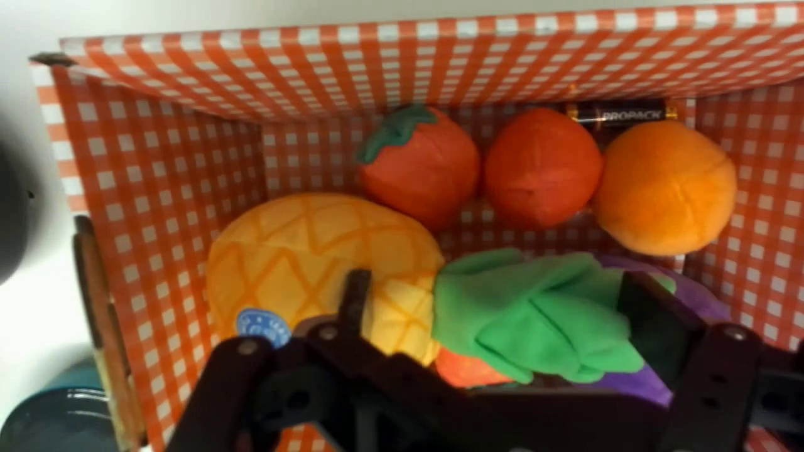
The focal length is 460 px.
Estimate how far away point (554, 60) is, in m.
0.146
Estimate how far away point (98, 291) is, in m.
0.142
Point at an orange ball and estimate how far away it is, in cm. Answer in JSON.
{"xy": [545, 159], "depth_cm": 17.9}
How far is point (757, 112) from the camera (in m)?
0.188
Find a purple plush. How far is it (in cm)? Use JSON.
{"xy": [641, 383], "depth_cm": 18.3}
